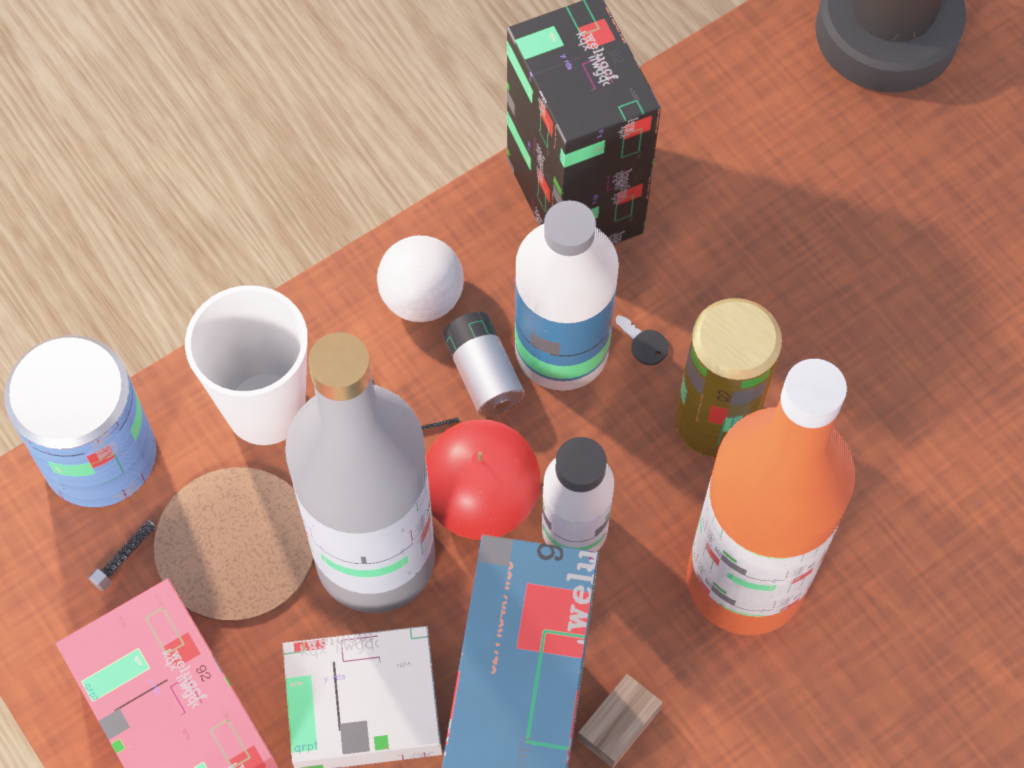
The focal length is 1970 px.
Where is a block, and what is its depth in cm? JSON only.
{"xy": [619, 720], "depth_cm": 119.0}
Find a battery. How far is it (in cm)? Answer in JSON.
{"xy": [483, 364], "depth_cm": 126.8}
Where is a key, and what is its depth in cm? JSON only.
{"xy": [644, 342], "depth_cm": 130.7}
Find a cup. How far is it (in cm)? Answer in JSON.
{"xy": [251, 358], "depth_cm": 127.7}
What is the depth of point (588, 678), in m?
1.219
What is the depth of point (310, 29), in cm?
226.9
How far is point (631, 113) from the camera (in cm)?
119.2
